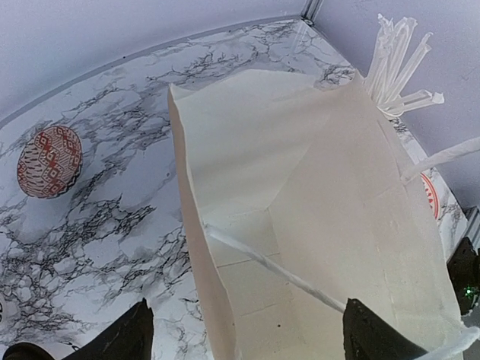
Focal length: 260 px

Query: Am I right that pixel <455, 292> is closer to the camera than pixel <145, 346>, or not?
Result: no
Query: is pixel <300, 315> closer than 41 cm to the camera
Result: yes
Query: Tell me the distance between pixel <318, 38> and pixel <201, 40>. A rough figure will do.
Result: about 31 cm
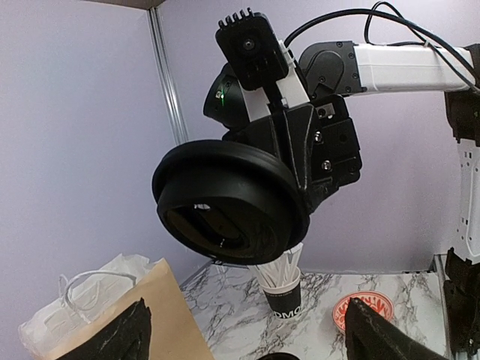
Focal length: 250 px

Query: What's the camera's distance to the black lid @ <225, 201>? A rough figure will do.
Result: about 10 cm
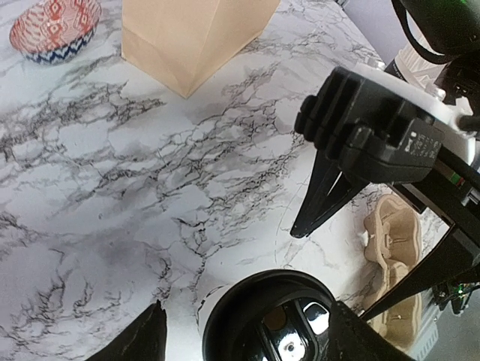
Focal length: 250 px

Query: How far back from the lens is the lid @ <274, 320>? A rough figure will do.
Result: about 12 cm
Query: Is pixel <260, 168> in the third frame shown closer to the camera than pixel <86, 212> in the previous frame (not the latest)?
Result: yes
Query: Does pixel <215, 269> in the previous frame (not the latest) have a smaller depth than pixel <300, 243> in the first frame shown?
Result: no
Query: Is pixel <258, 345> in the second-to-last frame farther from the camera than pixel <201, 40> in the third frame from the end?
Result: no
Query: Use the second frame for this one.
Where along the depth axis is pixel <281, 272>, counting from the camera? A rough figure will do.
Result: about 45 cm
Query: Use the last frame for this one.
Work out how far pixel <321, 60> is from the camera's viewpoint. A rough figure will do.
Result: about 41 cm
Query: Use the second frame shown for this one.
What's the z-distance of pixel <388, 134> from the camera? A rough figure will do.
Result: about 52 cm
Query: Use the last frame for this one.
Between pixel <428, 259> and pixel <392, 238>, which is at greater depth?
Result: pixel <392, 238>
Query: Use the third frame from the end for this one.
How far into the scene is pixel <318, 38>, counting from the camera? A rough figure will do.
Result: about 59 cm
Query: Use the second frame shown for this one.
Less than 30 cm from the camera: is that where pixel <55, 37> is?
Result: no
